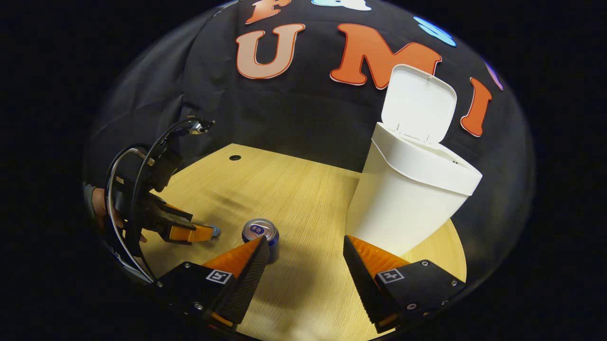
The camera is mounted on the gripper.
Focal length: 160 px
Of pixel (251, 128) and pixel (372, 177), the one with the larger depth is pixel (251, 128).
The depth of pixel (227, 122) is 637 millimeters.
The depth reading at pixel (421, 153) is 140 millimeters.
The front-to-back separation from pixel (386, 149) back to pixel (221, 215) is 137 millimeters.
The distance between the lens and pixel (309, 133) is 565 millimeters.
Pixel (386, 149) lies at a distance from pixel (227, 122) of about 713 millimeters.
